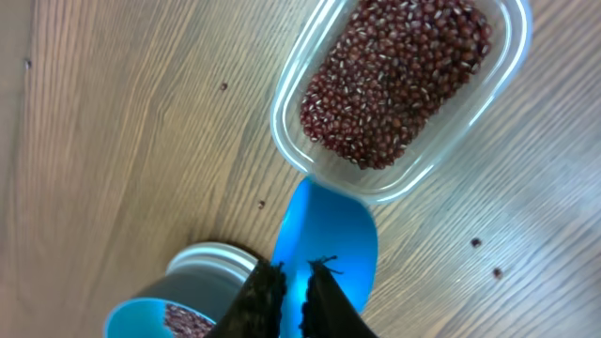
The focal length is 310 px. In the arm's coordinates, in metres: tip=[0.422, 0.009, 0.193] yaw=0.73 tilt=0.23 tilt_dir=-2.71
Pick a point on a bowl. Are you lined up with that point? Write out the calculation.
Bowl: at (377, 186)
Going straight down, the gripper lands at: (345, 139)
Error right in the image ≈ 0.028 m
Error up in the image ≈ -0.025 m
Image right, in the arm's axes = (cos(yaw), sin(yaw)) = (cos(0.73), sin(0.73)) = (0.745, 0.667)
Image up, in the arm's axes = (-sin(yaw), cos(yaw)) = (-0.667, 0.745)
Move = error right × image right + error up × image up = 0.028 × (0.745, 0.667) + (-0.025) × (-0.667, 0.745) = (0.038, 0.000) m
Goal = tip + move = (0.422, 0.009) + (0.038, 0.000) = (0.460, 0.009) m
Length of the move = √(0.038² + 0.000²) = 0.038 m
Lined up (within 0.02 m)? 0.038 ≥ 0.02, so no
